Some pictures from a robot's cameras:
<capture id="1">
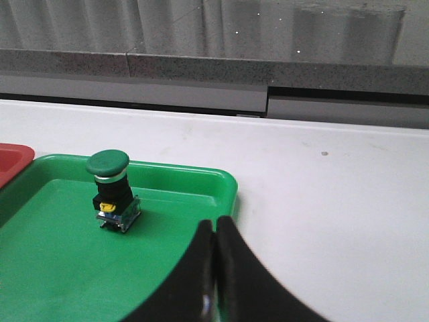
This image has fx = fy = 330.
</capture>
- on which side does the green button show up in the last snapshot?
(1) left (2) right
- 1
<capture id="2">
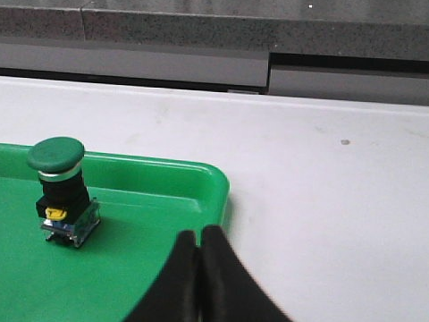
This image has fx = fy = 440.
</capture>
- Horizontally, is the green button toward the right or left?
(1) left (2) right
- 1
